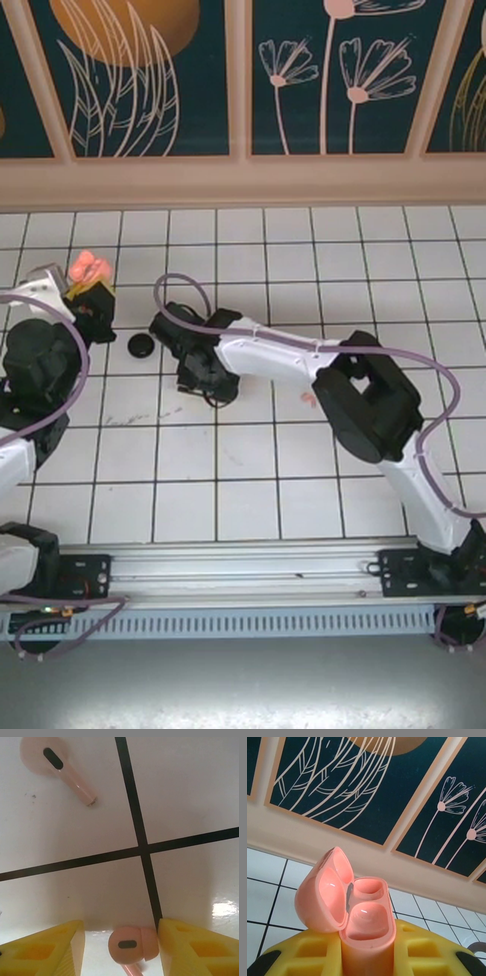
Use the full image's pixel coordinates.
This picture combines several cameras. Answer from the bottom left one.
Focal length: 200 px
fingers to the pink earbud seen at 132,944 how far 11 millimetres
